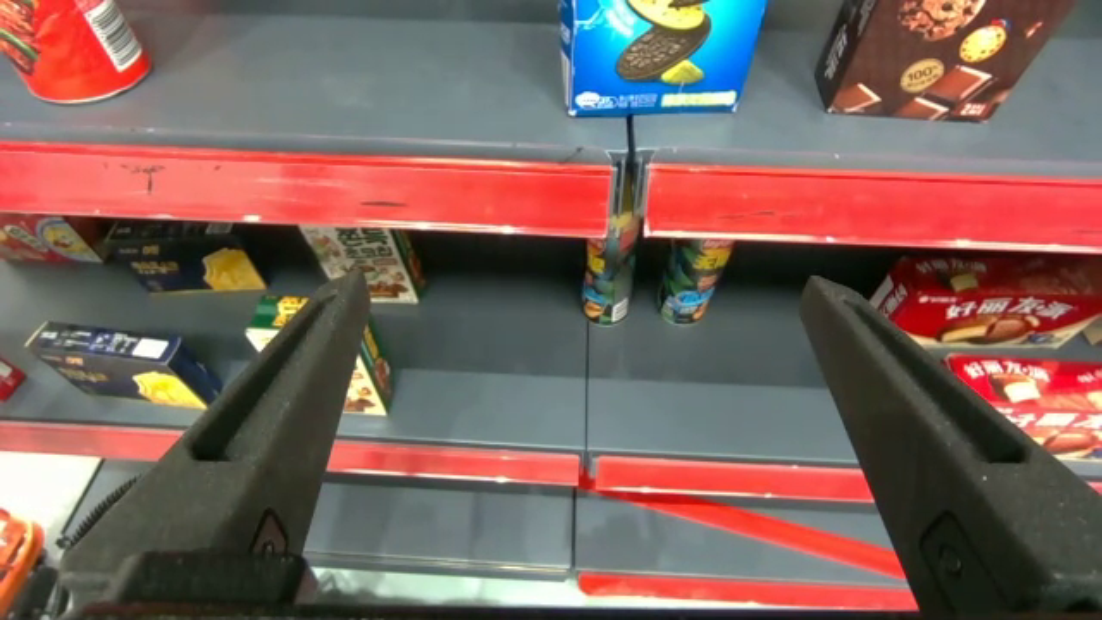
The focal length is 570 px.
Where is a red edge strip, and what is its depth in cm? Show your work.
Position in the image: (66, 179)
Edge pixels: (304, 222), (306, 153)
Span in pixels = sqrt((306 - 304)^2 + (222 - 153)^2) = 69 px
Actual span: about 4.1 cm
Depth = focal length * actual span / span in pixels = 570 * 4.1 / 69 = 33.9 cm
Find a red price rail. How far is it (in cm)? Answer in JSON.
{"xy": [346, 112], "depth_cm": 32.7}
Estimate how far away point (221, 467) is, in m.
0.07
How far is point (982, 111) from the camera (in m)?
0.32
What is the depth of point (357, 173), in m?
0.31
